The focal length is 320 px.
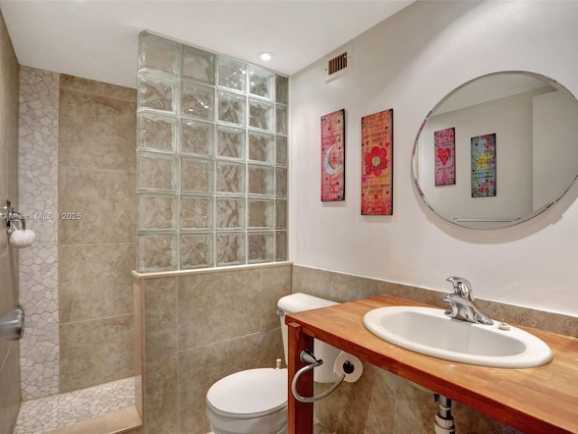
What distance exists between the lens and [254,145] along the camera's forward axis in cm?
212

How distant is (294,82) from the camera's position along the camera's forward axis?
2.22 meters

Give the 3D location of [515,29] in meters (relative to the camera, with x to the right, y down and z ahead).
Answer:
(0.82, -0.68, 1.20)

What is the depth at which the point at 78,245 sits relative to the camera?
2.19 m

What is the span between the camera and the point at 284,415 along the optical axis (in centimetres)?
147

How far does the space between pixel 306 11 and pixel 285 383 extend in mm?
1827

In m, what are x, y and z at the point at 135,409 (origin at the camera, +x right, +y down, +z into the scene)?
(-0.90, 1.12, 1.84)

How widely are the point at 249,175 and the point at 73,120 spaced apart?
4.26 feet

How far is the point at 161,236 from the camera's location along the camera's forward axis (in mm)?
1767

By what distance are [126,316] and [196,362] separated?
34.4 inches

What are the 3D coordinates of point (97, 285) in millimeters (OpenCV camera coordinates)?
(-1375, 492, 2248)

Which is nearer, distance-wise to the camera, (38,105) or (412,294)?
(412,294)

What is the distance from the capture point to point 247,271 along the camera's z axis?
202 centimetres

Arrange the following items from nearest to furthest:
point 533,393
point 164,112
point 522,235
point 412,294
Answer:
1. point 533,393
2. point 522,235
3. point 412,294
4. point 164,112

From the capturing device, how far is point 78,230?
2.20 metres

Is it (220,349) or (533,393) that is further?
(220,349)

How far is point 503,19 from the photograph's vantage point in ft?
4.02

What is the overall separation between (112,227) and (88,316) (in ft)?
2.10

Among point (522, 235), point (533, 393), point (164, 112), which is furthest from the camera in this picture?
point (164, 112)

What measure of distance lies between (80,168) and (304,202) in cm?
158

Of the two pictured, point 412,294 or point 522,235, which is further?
point 412,294

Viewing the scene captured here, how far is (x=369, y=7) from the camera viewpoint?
1.53 m

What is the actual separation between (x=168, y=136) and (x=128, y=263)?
1.13 meters
